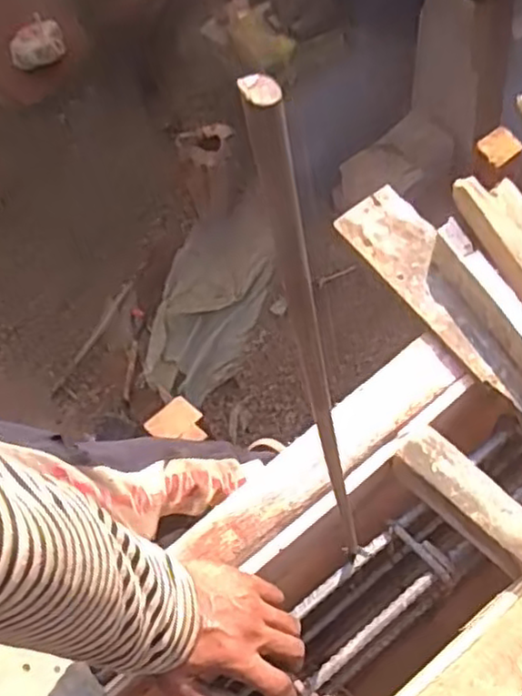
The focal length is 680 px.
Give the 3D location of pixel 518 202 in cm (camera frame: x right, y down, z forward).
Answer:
(22.7, -12.2, 61.3)

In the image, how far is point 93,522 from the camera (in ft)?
1.301

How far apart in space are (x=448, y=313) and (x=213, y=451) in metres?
0.385

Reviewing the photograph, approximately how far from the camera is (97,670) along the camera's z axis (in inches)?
20.51

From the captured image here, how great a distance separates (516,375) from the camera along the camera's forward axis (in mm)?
579

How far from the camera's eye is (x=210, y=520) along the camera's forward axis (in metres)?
0.568

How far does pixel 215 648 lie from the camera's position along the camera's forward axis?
486mm

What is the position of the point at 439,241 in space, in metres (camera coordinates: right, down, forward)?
(0.162, -0.090, 0.630)

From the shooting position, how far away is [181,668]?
48.8 centimetres

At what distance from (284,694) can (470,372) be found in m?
0.320

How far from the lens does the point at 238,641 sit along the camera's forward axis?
19.29 inches

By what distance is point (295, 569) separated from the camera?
56.8cm

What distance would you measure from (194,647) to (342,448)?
20.5cm

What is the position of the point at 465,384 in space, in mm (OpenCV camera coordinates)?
(183, 33, 598)

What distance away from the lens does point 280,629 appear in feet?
1.674

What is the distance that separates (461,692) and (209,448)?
491 mm

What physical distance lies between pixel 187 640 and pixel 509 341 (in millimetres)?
366

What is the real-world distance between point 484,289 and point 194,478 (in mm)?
404
